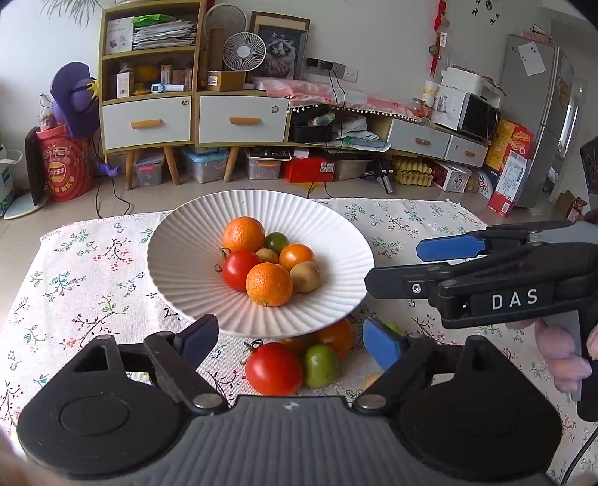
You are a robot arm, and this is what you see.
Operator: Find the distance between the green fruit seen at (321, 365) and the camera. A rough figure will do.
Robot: roughly 17 cm
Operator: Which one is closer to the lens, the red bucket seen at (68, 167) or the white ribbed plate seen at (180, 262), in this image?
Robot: the white ribbed plate
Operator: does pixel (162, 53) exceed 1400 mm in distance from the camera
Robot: no
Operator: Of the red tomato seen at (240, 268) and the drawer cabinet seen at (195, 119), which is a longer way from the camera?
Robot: the drawer cabinet
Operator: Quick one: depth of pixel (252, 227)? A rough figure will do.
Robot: roughly 26 cm
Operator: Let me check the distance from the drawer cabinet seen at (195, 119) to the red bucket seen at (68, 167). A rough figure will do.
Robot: roughly 58 cm
